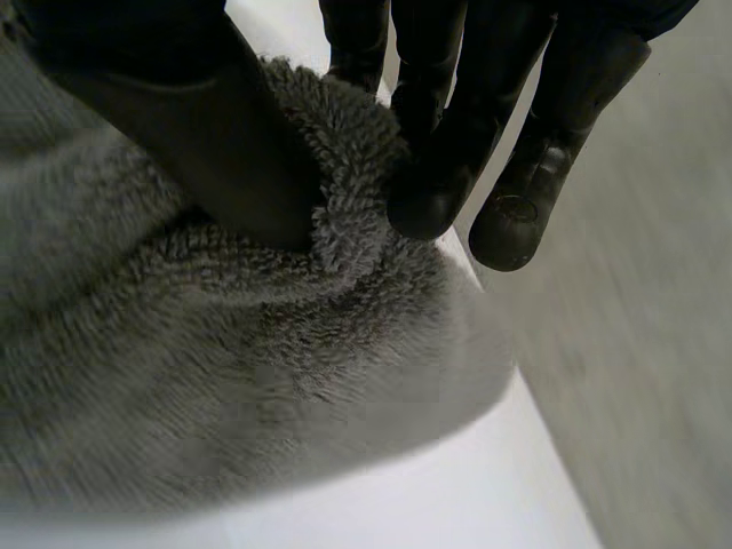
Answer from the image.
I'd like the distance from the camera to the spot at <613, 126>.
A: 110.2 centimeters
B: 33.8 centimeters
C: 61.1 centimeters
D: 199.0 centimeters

C

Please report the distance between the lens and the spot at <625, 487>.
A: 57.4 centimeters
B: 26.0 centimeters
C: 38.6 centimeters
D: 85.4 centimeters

A

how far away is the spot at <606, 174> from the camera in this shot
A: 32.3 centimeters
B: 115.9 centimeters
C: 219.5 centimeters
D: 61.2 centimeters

D

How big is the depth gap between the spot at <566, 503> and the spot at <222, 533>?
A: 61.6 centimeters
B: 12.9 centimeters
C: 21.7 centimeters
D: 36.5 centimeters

D

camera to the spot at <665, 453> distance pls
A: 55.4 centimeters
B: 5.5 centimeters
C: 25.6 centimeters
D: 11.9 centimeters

A

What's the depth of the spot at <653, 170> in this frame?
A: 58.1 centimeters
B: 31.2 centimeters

A

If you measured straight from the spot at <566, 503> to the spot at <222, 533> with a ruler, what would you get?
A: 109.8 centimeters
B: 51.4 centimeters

B

